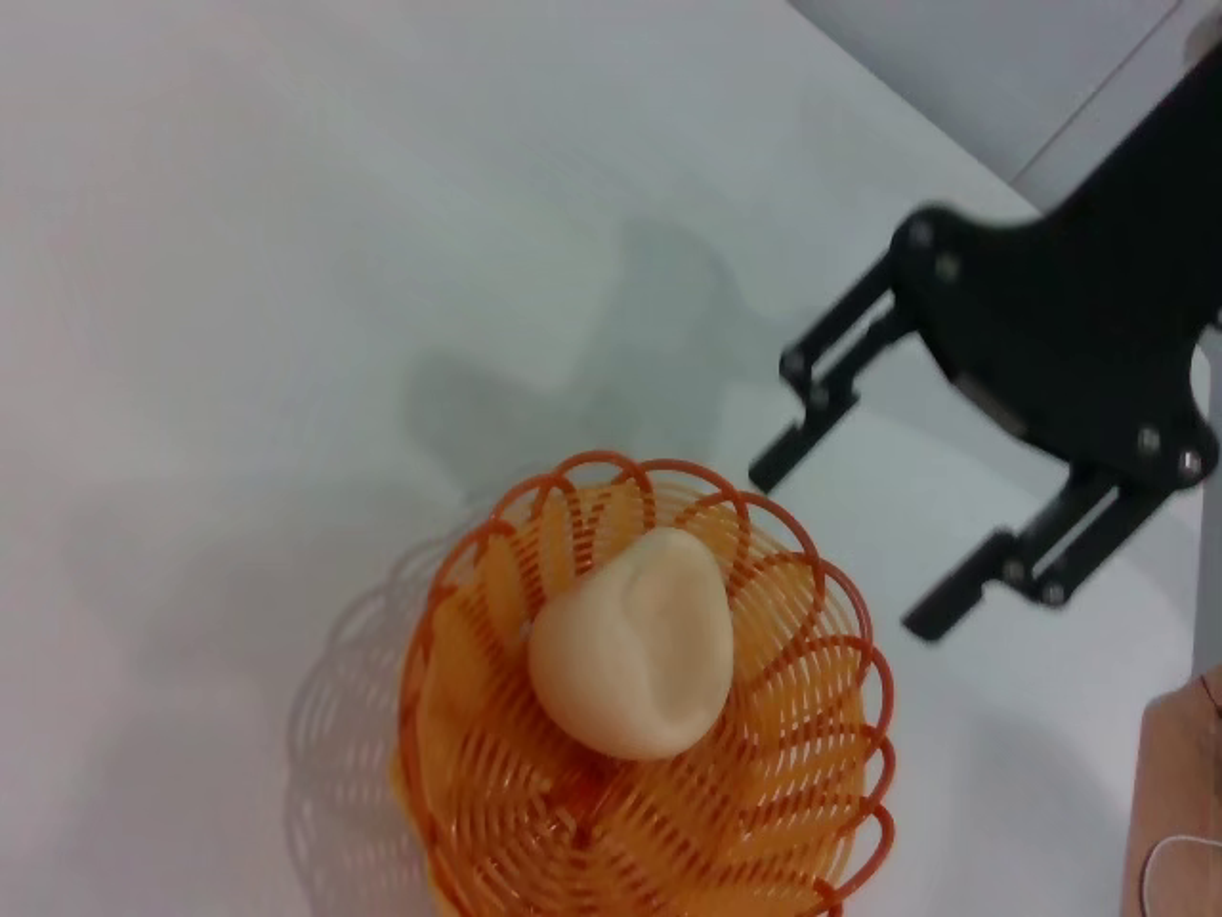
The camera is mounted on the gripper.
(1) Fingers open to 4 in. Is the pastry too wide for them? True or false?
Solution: false
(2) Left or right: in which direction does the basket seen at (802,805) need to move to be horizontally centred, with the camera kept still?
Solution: left
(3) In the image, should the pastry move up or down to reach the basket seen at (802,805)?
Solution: down
